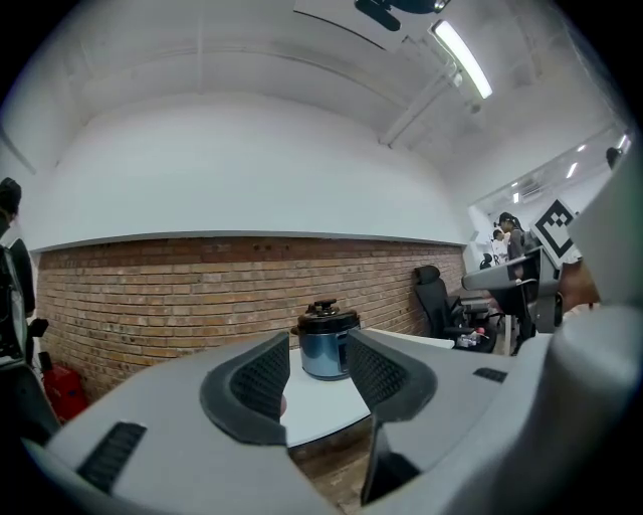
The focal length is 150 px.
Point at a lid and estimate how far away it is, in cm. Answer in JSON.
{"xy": [323, 319], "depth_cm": 49.0}
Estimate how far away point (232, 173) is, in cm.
81.7
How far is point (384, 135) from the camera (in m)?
1.601
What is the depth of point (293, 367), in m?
0.569
